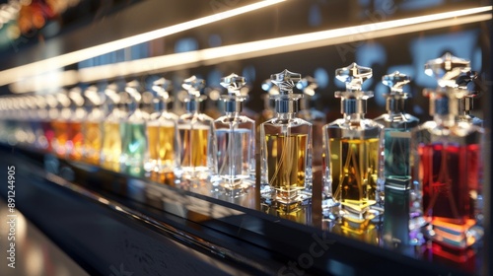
What's the span of the red perfume bottle at <449, 164> along its longest direction?
(A) 24.8 cm (B) 3.3 cm (C) 6.5 cm (D) 12.7 cm
(D)

Would you say the red perfume bottle at <449, 164> or the bright overhead light at <283, 44> is farther from the camera?
(A) the bright overhead light (B) the red perfume bottle
(A)

Edge to edge, how wide is the bright overhead light at <283, 44>? In centimeters, please.
1.4 cm.

How far is the bright overhead light at <283, 44> away from the red perfume bottle at <449, 164>?
(A) 56.6 cm (B) 38.6 cm
(B)

Width of the red perfume bottle at <449, 164> greater than 8 cm?
(A) Yes (B) No
(B)

Can you estimate how wide the silver bottle stopper at <446, 83> actually is?
(A) 1.7 cm (B) 1.0 cm (C) 3.1 cm
(C)

